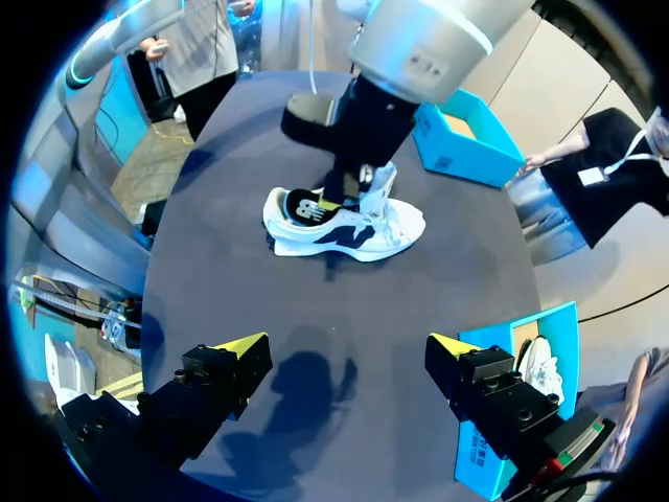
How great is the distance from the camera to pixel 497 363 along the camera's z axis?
0.212 feet

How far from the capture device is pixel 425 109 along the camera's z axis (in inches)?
18.93

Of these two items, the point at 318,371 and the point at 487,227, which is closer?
the point at 318,371

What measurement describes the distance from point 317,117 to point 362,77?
0.053 metres

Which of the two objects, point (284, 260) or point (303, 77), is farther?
point (303, 77)

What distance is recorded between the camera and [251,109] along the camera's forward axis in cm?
52.6

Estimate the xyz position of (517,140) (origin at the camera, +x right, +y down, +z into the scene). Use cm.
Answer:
(161.0, -111.5, 141.8)

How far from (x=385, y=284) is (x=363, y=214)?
142 millimetres

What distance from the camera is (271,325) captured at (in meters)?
0.337

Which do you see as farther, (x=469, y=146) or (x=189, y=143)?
(x=189, y=143)

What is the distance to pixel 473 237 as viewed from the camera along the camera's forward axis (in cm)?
47.2

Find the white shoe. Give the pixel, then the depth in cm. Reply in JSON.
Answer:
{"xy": [354, 233], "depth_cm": 34.6}

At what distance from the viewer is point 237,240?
0.378 meters

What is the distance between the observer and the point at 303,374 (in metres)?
0.316

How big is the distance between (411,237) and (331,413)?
33.7 cm

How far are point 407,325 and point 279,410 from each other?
269mm

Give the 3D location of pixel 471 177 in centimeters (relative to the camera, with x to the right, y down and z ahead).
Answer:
(35.3, -23.1, 53.5)

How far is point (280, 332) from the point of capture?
0.336 metres
